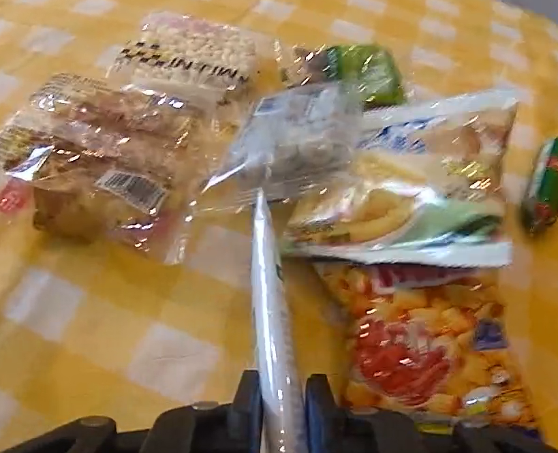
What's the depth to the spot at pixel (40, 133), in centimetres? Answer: It's about 20.6 centimetres away.
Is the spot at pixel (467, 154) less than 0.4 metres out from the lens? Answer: yes
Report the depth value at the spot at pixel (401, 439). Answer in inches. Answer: The depth is 3.1 inches.
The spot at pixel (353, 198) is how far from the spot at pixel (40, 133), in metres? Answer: About 0.137 metres, straight-line.
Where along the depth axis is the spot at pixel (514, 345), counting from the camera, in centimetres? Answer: The spot at pixel (514, 345) sits about 20.6 centimetres away.
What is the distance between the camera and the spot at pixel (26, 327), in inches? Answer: It's roughly 7.1 inches from the lens.
